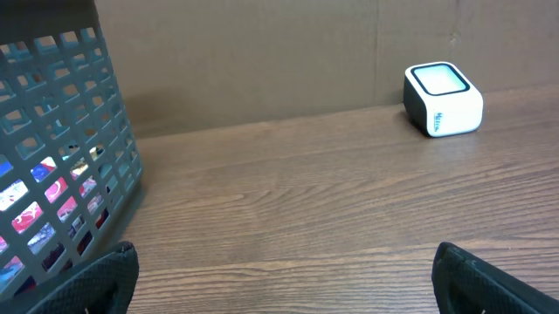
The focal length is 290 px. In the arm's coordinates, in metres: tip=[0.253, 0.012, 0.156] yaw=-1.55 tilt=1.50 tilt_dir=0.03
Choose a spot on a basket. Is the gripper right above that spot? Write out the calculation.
Basket: at (71, 164)
Spot straight below the gripper: below the image
Error right in the image ≈ -0.213 m
Error up in the image ≈ 0.168 m
Image right, in the arm's axes = (cos(yaw), sin(yaw)) = (cos(-1.55), sin(-1.55)) = (0.021, -1.000)
Image up, in the arm's axes = (-sin(yaw), cos(yaw)) = (1.000, 0.021)
Move = error right × image right + error up × image up = -0.213 × (0.021, -1.000) + 0.168 × (1.000, 0.021) = (0.164, 0.217) m
New position = tip + move = (0.253, 0.012) + (0.164, 0.217) = (0.417, 0.229) m
Distance to move = √(0.164² + 0.217²) = 0.272 m
Lined up (within 0.02 m)? 0.272 ≥ 0.02, so no
